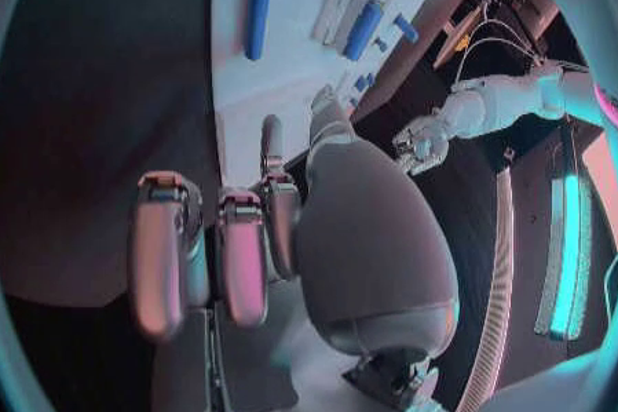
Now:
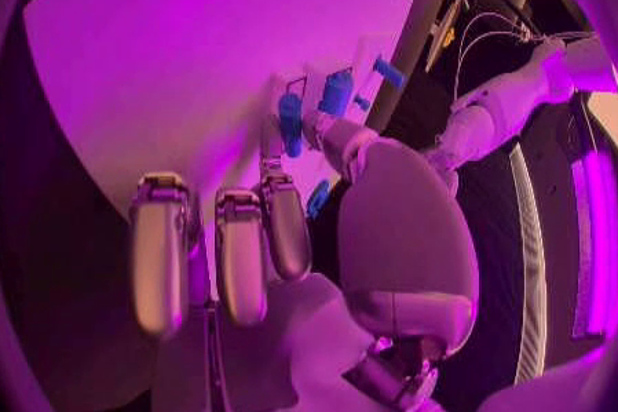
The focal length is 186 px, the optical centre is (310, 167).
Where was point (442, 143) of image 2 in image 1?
[438, 114]
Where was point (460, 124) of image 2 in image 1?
[456, 102]
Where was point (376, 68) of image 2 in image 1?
[397, 23]
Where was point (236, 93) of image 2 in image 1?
out of view
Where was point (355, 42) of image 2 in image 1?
out of view
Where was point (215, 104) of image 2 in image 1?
out of view
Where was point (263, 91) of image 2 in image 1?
out of view
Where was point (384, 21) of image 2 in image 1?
out of view
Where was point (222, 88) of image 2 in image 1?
out of view
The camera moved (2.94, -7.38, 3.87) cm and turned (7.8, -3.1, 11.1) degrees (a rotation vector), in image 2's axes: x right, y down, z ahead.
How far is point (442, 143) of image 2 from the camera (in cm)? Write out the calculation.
Match in image 1: (438, 114)
Lens distortion: too large to triangulate
Depth ≈ 33.6 cm
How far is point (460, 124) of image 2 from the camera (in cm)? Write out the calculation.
Match in image 1: (456, 102)
Lens distortion: too large to triangulate
Depth ≈ 29.7 cm
